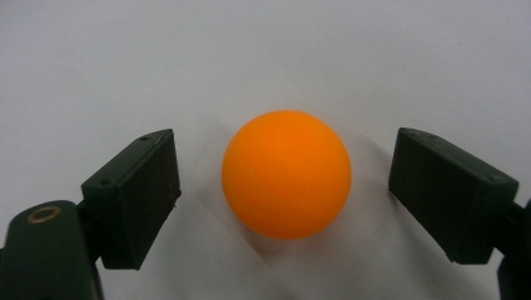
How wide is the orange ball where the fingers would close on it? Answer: Approximately 3.9 cm
